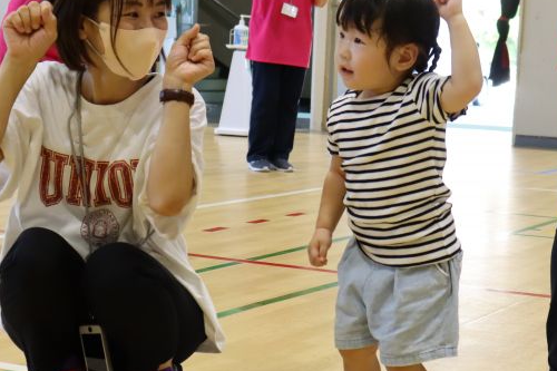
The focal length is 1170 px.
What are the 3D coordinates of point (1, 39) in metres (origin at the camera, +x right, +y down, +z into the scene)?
(-0.54, -0.29, 2.35)

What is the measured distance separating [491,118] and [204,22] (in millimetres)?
3700

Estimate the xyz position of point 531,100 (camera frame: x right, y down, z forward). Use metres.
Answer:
(2.20, -0.74, 10.11)

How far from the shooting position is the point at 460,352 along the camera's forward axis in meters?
2.57

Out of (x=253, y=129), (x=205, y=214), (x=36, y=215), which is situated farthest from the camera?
(x=253, y=129)

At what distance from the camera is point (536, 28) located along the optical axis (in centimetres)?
998

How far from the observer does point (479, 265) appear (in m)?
3.77

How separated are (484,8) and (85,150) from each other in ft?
40.9

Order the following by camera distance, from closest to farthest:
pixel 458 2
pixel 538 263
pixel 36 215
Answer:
pixel 458 2
pixel 36 215
pixel 538 263

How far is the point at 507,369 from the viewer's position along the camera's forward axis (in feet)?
8.04

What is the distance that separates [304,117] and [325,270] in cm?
857

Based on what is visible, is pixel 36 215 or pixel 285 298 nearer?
pixel 36 215

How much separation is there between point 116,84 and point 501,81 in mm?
8708

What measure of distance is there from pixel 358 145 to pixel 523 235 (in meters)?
2.83

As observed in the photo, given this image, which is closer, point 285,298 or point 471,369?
point 471,369

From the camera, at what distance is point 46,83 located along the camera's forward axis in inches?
81.1

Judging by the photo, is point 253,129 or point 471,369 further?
point 253,129

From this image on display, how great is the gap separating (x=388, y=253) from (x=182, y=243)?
48 cm

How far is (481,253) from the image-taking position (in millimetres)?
4023

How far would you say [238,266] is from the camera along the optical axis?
3.59m

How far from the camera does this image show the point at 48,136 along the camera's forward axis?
80.6 inches

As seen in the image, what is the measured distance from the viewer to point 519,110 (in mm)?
10154

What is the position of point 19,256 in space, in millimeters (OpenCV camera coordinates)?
(-425, 118, 1947)
